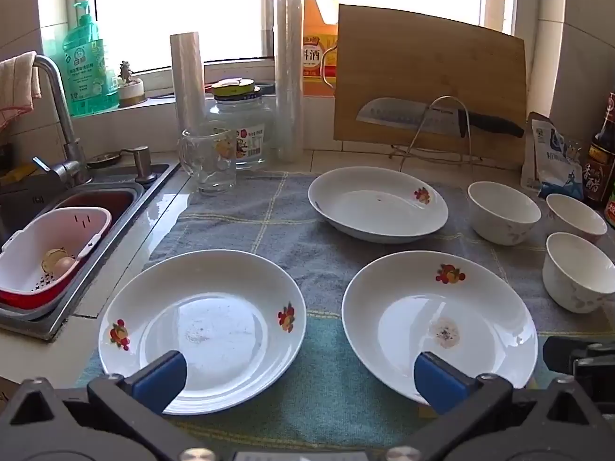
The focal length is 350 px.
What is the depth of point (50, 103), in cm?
58.4
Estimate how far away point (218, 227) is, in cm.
43.6
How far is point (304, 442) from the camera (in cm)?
22.7
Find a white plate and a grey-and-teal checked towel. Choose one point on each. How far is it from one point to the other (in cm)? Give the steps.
White plate: pixel (374, 205), depth ≈ 47.0 cm
Grey-and-teal checked towel: pixel (327, 402), depth ≈ 25.1 cm
Offset in the image plane ≈ 20.7 cm
Depth offset = 47.0 - 25.1 = 21.9 cm
Distance = √(offset in the image plane² + depth offset²) = √(20.7² + 21.9²) = 30.1 cm
